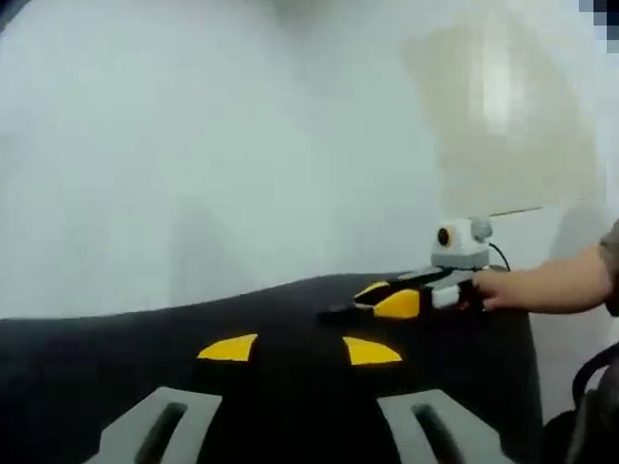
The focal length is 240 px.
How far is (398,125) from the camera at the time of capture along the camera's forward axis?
0.73 m

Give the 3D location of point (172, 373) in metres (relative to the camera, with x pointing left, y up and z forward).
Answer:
(0.146, -0.154, 0.189)

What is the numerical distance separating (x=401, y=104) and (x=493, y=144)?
0.35m

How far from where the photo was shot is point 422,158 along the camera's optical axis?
0.69m

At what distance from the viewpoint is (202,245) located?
2.067 feet

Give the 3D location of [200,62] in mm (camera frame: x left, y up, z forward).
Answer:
(392, 623, 629)

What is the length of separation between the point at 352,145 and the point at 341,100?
0.722 ft

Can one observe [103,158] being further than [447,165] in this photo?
No

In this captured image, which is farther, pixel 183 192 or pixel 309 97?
pixel 309 97

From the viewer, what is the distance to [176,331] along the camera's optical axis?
0.34m

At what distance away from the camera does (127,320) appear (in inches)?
14.68

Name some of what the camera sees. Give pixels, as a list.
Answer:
- black table (105, 366)

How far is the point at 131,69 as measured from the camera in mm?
435

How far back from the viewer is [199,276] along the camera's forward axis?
610mm

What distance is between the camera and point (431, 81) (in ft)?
2.00

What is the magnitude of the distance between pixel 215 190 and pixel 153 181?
0.644ft

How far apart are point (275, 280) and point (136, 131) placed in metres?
0.67
